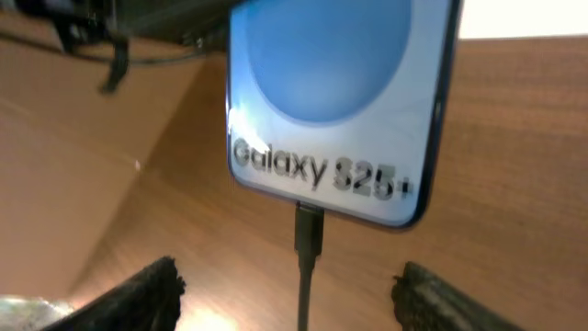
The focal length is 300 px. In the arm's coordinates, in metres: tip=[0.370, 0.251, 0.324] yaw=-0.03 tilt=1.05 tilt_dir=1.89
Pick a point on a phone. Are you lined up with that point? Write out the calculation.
Phone: at (337, 84)
Going straight down, the gripper lands at: (440, 320)
Gap right in the picture ≈ 0.031 m (measured in the arm's xy plane; from this camera angle, the point appears left of the landing spot)
Gap up in the picture ≈ 0.047 m
Picture right, in the arm's axes = (cos(yaw), sin(yaw)) = (cos(-0.03), sin(-0.03)) = (1.000, -0.030)
Picture up, in the arm's axes = (-sin(yaw), cos(yaw)) = (0.030, 1.000)
Move = gap right * picture right + gap up * picture up = 0.031 * (1.000, -0.030) + 0.047 * (0.030, 1.000) = (0.032, 0.046) m
Target = tip + move = (0.370, 0.251) + (0.032, 0.046) = (0.402, 0.297) m
Distance to move = sqrt(0.032^2 + 0.046^2) = 0.056 m
Lined up (within 0.02 m)? 0.056 >= 0.02, so no
